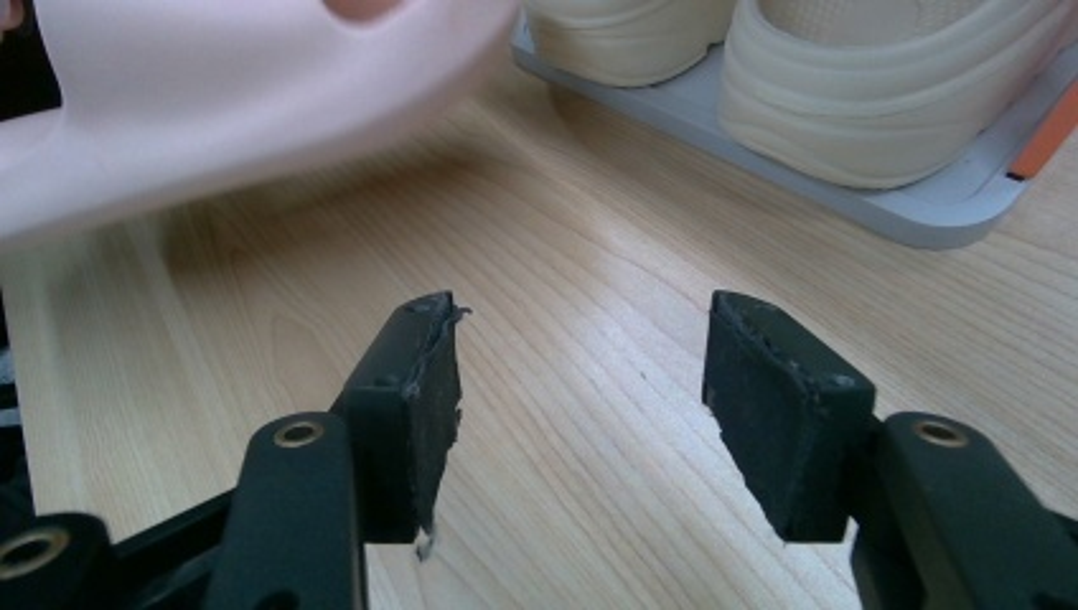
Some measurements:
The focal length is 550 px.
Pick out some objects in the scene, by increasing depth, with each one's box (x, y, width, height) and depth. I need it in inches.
- beige shoe: [720, 0, 358, 188], 6.3 in
- gray tray: [514, 20, 564, 229], 7.0 in

